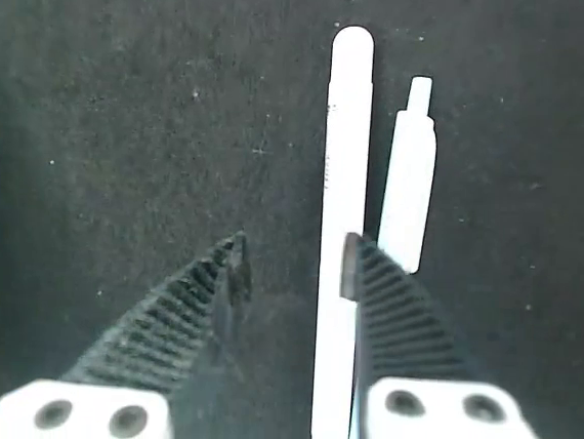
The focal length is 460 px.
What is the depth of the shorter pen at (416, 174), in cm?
14.0
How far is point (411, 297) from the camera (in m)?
0.102
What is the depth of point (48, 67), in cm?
14.4
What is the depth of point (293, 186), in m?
0.147
